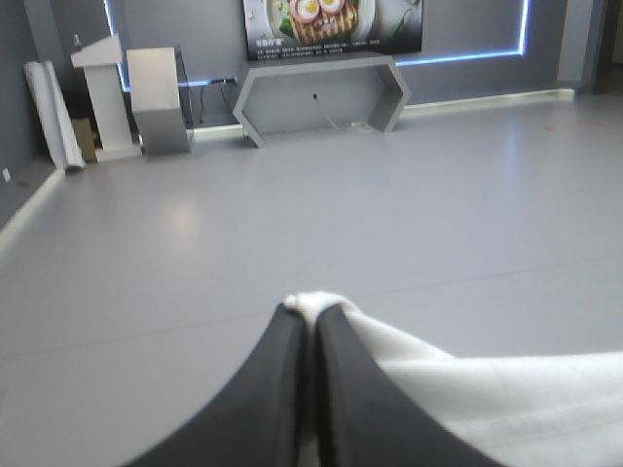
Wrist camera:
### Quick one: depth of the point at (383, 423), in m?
0.068m

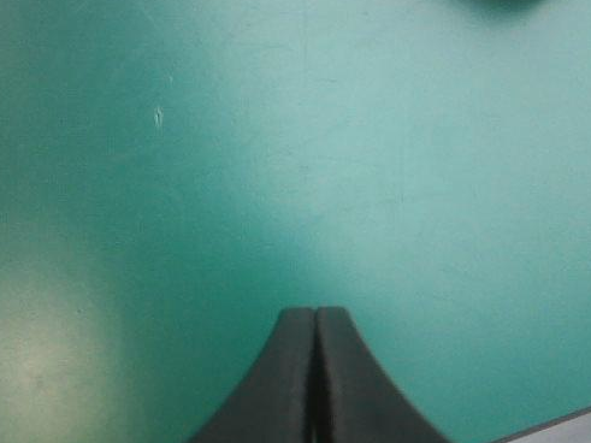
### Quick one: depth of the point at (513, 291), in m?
0.242m

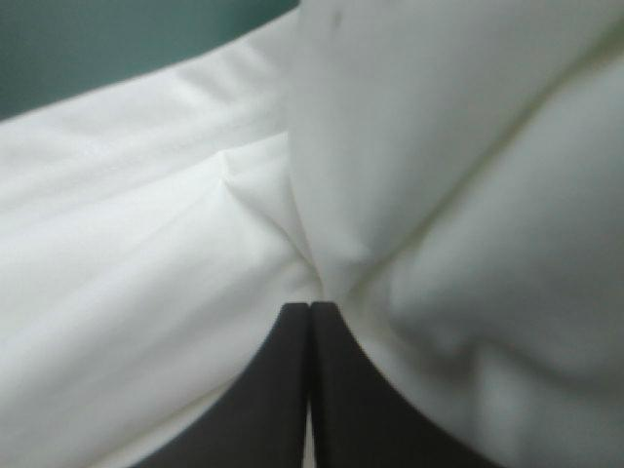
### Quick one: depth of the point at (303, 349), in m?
0.093m

